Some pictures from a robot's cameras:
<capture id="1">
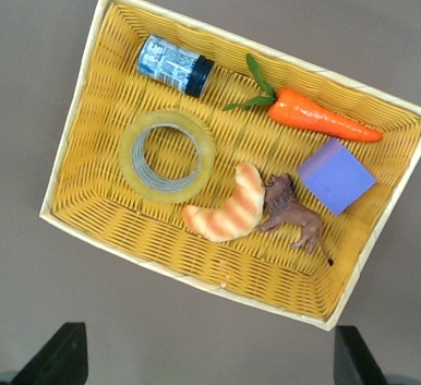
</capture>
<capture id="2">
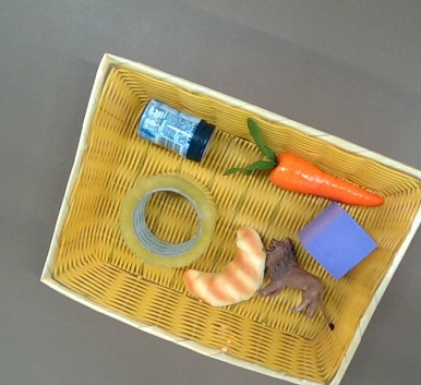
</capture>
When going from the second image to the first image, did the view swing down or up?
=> Down.
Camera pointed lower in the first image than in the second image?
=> Yes.
